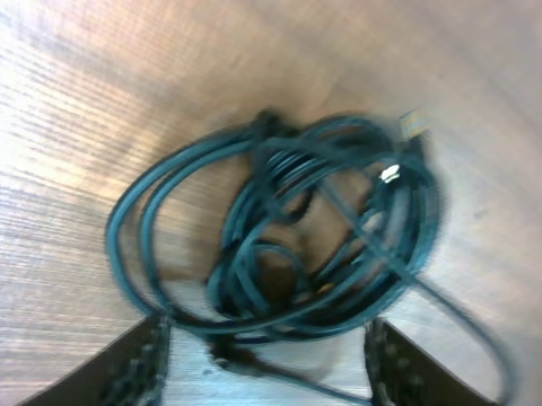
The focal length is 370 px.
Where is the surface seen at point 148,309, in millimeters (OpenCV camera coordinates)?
(-57, 50, 170)

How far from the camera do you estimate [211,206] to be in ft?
0.569

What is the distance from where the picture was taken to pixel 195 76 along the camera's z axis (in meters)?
0.151

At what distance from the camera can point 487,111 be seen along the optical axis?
0.792ft

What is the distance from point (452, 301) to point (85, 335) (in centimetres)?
27.0

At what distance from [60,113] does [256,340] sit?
15.2cm

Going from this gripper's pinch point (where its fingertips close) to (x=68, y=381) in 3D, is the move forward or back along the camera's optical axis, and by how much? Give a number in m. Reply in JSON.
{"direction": "back", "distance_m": 0.036}

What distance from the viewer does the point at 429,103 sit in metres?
0.215

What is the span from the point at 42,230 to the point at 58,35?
73 millimetres

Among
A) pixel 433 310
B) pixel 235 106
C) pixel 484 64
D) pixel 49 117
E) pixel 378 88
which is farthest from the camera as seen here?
pixel 433 310

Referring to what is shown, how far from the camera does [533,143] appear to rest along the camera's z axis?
0.279 m

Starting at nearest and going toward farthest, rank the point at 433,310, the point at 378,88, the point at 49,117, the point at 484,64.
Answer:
the point at 49,117 → the point at 378,88 → the point at 484,64 → the point at 433,310

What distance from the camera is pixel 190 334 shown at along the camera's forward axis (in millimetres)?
191

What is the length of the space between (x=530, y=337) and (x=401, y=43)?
0.382 m

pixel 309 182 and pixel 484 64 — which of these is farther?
pixel 484 64

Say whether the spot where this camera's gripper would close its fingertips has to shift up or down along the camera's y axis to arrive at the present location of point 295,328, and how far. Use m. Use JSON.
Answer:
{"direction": "down", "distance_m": 0.037}

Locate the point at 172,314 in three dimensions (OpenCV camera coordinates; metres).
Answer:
(-0.048, 0.054, 0.178)

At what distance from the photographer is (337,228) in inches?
8.42

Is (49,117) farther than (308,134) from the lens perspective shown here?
No

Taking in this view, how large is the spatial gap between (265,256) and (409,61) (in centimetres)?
13.1

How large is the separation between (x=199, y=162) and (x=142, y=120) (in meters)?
0.028

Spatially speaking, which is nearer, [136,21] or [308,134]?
[136,21]

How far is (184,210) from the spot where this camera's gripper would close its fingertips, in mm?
88

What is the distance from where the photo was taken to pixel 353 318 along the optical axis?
0.213 meters

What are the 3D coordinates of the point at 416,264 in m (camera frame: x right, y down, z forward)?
(0.086, 0.036, 0.215)

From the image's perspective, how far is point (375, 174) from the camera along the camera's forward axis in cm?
20.2

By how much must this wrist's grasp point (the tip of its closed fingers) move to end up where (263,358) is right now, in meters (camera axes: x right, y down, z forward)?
(-0.004, 0.060, 0.126)
